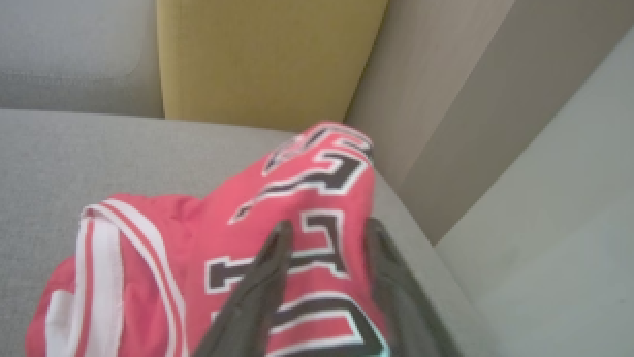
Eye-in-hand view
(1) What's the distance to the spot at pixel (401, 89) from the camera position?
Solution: 0.434 m from the camera.
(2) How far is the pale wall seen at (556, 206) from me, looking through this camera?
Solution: Roughly 0.441 m from the viewpoint.
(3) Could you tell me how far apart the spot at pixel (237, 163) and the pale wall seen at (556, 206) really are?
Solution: Roughly 0.506 m.
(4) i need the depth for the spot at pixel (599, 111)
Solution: Depth: 0.400 m.
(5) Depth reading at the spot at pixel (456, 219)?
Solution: I'd say 0.581 m.
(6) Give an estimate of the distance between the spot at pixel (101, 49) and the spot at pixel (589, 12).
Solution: approx 0.710 m
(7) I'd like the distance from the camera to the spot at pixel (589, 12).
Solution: Roughly 0.332 m.
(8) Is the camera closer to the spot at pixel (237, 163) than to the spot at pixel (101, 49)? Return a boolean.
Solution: true
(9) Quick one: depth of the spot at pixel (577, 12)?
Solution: I'd say 0.327 m.
